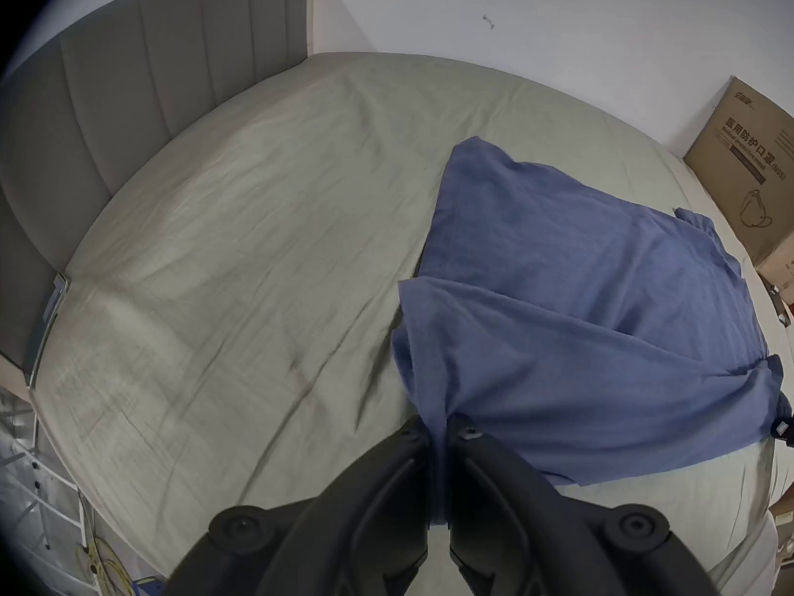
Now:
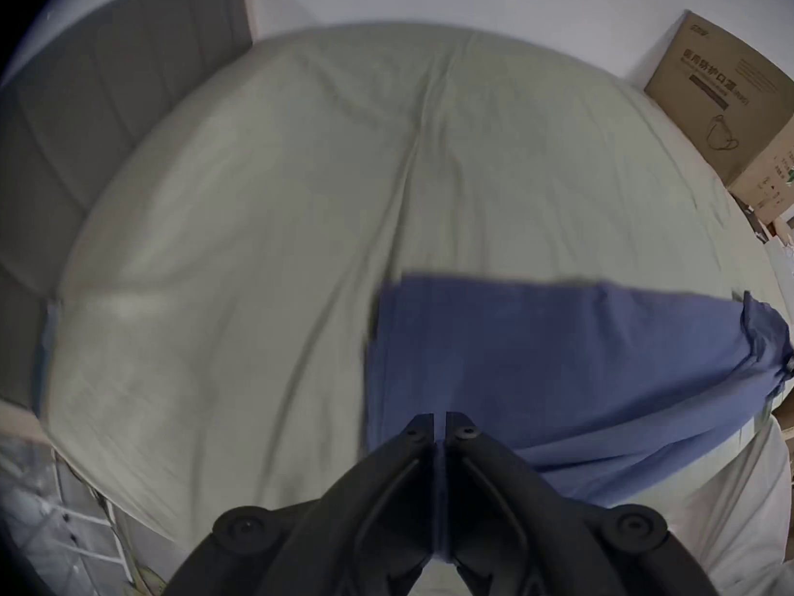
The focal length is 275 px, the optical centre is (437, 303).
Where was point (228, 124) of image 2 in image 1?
[259, 138]
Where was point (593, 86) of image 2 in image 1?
[634, 149]
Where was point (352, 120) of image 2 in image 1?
[382, 158]
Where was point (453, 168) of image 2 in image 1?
[480, 230]
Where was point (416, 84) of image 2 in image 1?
[456, 129]
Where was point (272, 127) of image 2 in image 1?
[301, 152]
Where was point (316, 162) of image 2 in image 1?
[335, 200]
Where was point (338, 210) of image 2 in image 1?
[348, 260]
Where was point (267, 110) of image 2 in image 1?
[301, 131]
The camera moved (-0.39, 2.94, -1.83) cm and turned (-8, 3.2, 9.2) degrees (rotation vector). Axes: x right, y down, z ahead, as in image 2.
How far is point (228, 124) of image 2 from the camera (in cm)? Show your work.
In image 1: (259, 138)
Lens distortion: too large to triangulate
Depth by eye: about 25.6 cm
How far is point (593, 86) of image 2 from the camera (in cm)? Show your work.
In image 1: (634, 149)
Lens distortion: too large to triangulate
Depth by eye: about 48.2 cm
